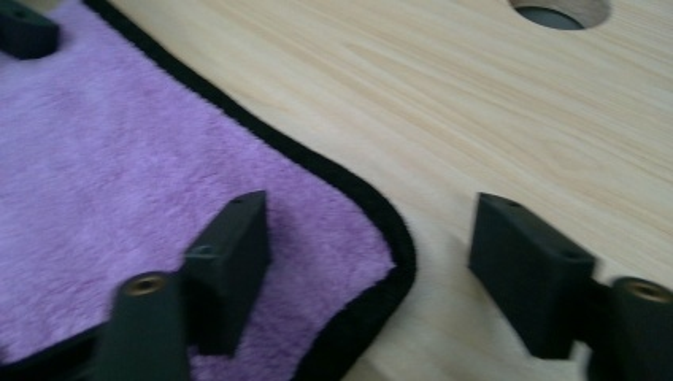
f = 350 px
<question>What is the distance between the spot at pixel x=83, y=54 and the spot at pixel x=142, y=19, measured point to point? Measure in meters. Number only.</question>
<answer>0.046</answer>
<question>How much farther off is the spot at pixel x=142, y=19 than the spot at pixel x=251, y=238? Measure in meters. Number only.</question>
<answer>0.104</answer>
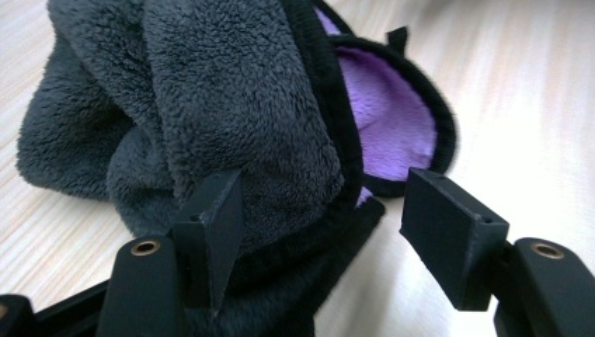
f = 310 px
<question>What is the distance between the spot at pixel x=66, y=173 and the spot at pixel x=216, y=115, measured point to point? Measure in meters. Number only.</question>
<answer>0.091</answer>
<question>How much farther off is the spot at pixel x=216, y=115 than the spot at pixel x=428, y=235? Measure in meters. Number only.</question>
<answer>0.020</answer>
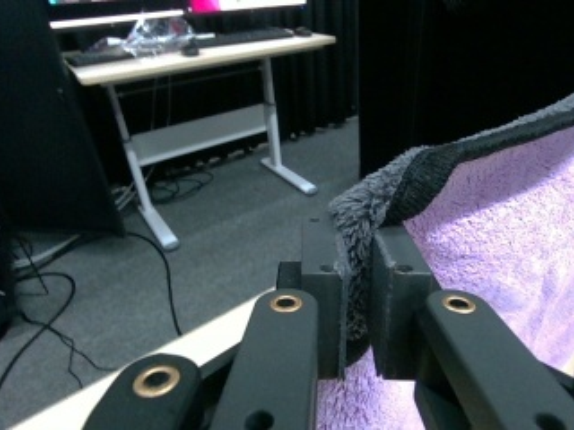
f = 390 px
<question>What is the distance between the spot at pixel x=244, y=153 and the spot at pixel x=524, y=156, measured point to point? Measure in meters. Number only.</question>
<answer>2.585</answer>
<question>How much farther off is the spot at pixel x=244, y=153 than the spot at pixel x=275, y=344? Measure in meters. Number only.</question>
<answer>2.582</answer>
